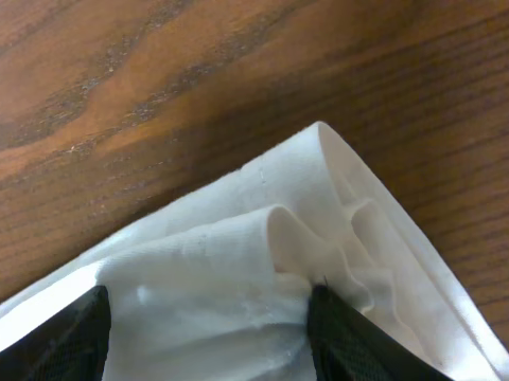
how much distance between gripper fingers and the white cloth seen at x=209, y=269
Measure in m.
0.014 meters
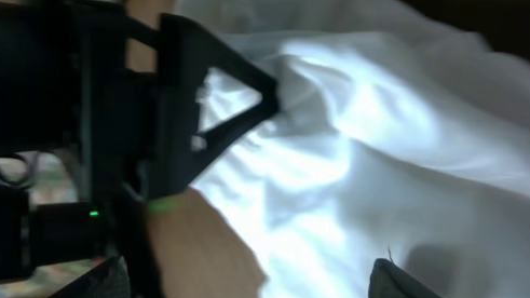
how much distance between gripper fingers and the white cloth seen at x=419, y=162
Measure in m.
0.085 meters
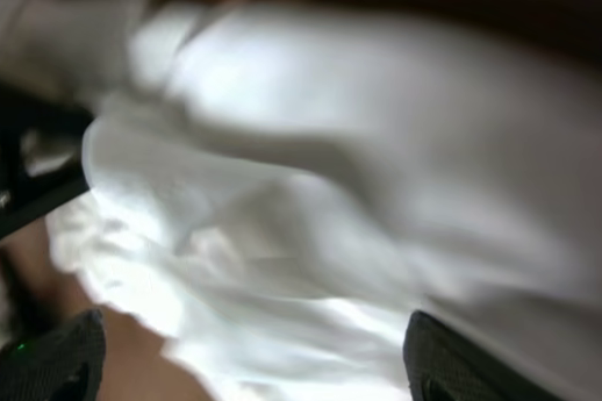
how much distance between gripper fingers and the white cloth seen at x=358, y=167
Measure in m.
0.058 meters
